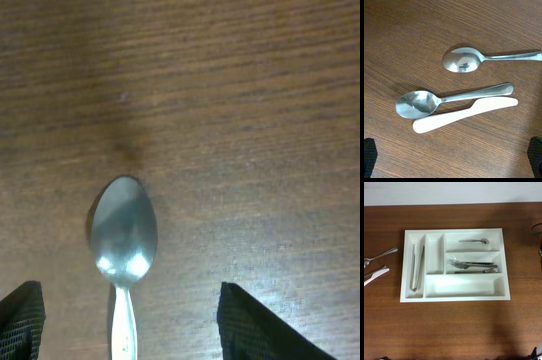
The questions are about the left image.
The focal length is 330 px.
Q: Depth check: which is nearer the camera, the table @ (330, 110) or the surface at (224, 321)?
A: The surface at (224, 321).
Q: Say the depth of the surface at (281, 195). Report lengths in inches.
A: Approx. 5.9 in.
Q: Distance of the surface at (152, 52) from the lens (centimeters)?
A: Approx. 13.2 cm.
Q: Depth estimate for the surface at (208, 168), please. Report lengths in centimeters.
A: Approx. 14.3 cm.
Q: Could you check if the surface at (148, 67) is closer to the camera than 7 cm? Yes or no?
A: No.
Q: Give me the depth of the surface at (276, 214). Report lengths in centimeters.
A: Approx. 15.1 cm.
